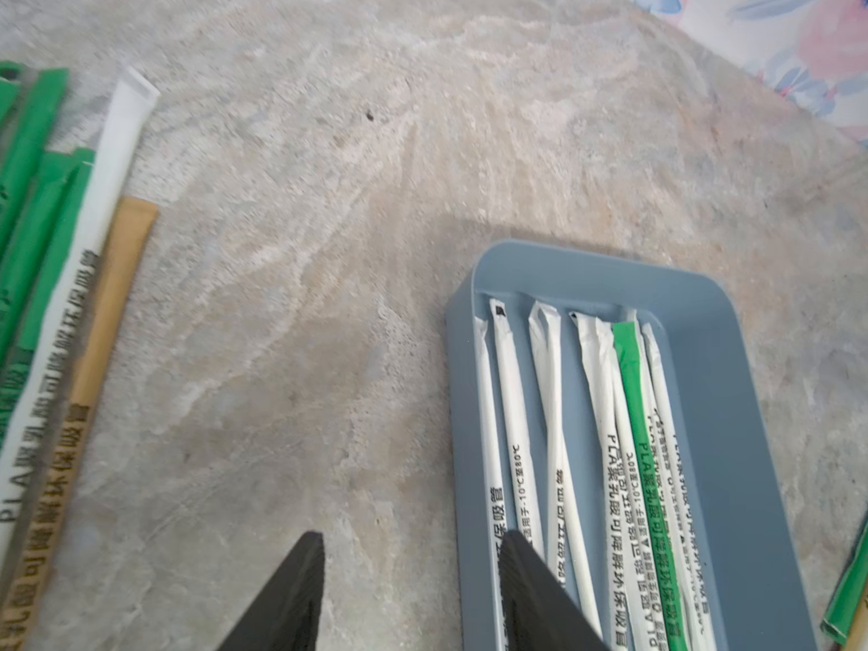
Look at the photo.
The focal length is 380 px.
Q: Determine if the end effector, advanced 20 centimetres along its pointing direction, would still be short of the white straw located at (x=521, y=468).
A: Nope
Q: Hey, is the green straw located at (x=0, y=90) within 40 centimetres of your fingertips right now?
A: Yep
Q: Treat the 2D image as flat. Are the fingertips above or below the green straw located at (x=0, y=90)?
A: Below
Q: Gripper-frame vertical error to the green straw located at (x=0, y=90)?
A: Up: 9.9 centimetres
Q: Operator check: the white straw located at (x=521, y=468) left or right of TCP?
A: right
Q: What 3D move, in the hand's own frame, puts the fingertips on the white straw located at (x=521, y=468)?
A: Right: 5.1 centimetres, then down: 5.1 centimetres, then forward: 7.3 centimetres
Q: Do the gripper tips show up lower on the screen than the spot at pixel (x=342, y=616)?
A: Nope
